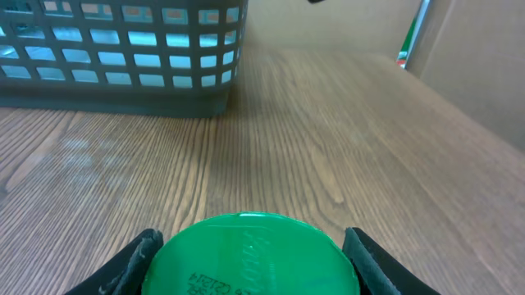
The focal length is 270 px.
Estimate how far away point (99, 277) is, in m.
0.06
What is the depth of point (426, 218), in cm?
23.0
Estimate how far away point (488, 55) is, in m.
0.40
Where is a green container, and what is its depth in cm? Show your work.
Pixel: (252, 253)
Endpoints: (157, 253), (342, 253)
Size in pixels = 342 - 157 = 185 px
Physical size ≈ 5.6 cm
Depth = focal length * physical size / size in pixels = 270 * 5.6 / 185 = 8.2 cm
